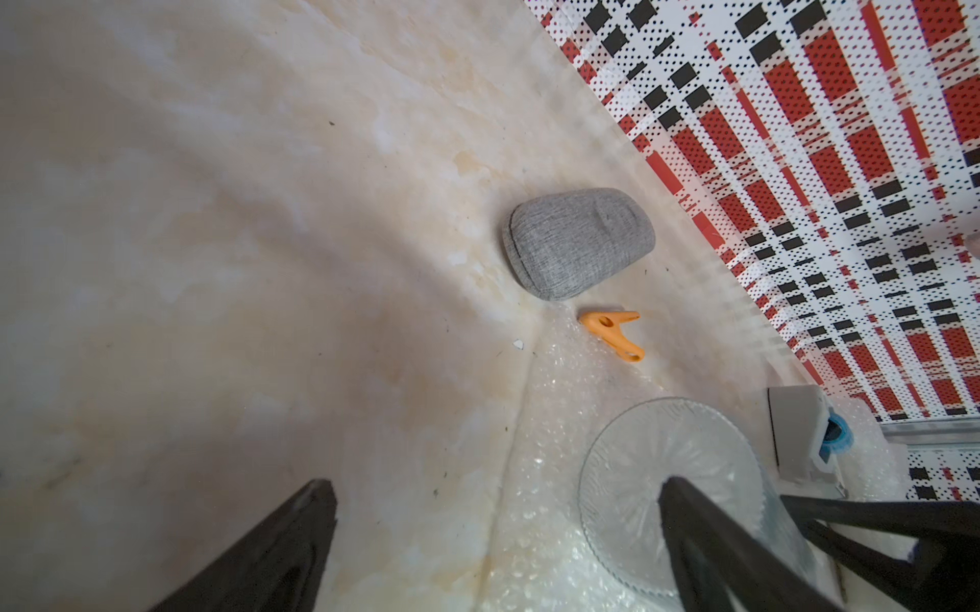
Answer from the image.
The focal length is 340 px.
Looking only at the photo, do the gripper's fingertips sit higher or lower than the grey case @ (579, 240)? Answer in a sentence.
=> In the photo, the gripper's fingertips appear lower than the grey case @ (579, 240).
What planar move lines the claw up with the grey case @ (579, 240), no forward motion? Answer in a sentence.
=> To line the gripper up with the grey case, it should move 4.9 cm to the right and 2.8 cm up.
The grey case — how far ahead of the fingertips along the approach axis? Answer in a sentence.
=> The gripper's remaining advance to be level with the grey case is 13.2 cm.
